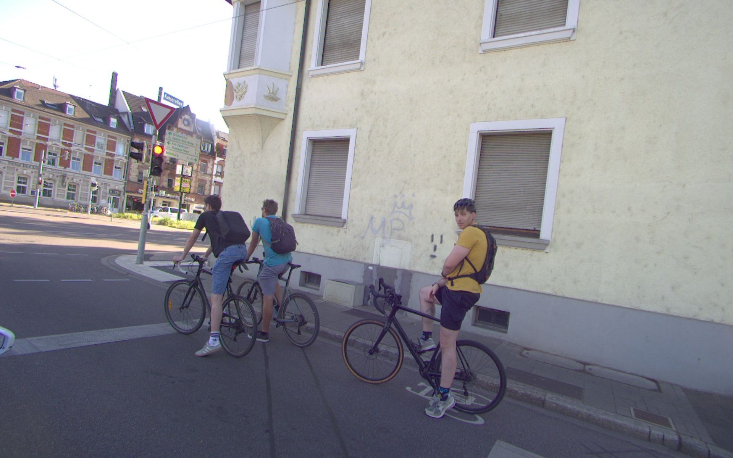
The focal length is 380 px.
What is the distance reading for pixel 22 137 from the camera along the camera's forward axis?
44260 mm

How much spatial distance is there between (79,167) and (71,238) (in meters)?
45.6

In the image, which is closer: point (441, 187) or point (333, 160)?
point (441, 187)

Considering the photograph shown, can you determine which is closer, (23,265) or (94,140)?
(23,265)

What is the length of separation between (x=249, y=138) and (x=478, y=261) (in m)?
7.98

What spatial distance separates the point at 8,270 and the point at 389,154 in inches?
306

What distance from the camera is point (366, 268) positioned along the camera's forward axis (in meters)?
7.72

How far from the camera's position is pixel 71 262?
9136 millimetres

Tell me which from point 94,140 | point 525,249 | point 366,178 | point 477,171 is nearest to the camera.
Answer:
point 525,249

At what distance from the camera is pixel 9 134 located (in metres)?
43.2

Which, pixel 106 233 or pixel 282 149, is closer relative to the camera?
pixel 282 149

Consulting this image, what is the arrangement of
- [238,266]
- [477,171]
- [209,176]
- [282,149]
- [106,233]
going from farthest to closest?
1. [209,176]
2. [106,233]
3. [282,149]
4. [477,171]
5. [238,266]

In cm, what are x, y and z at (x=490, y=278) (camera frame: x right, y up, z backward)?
(114, -35, -351)

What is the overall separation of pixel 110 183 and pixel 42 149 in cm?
809

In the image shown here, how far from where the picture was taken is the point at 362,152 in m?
7.99

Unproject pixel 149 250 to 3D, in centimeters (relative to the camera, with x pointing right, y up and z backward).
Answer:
(-829, -41, -1431)

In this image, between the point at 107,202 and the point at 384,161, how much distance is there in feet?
192

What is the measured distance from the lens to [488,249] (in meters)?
3.50

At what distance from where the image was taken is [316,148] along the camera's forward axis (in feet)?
29.2

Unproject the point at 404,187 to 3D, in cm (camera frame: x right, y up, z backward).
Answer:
(72, 99, -746)

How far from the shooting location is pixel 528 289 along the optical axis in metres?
6.21

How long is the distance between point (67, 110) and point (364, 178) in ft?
188

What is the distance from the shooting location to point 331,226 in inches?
328
